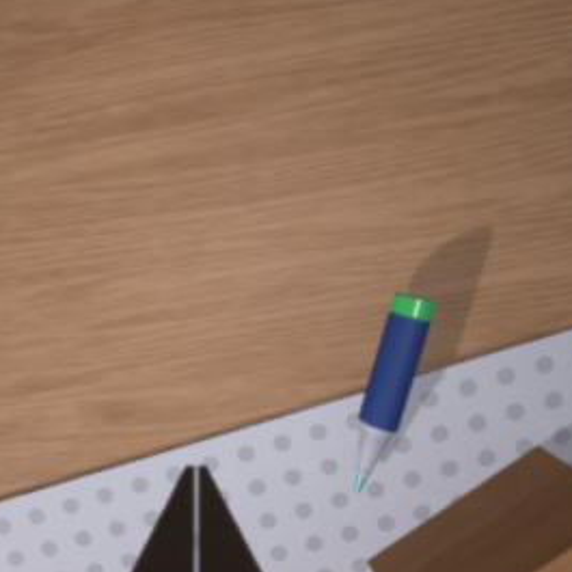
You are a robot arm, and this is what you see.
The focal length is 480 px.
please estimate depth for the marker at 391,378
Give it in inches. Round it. 8 inches
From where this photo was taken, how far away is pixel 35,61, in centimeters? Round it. 20 centimeters
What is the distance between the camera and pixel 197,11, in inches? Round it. 8 inches
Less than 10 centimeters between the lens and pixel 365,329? no
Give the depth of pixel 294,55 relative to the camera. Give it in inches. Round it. 8 inches
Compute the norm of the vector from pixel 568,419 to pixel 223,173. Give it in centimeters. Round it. 19 centimeters
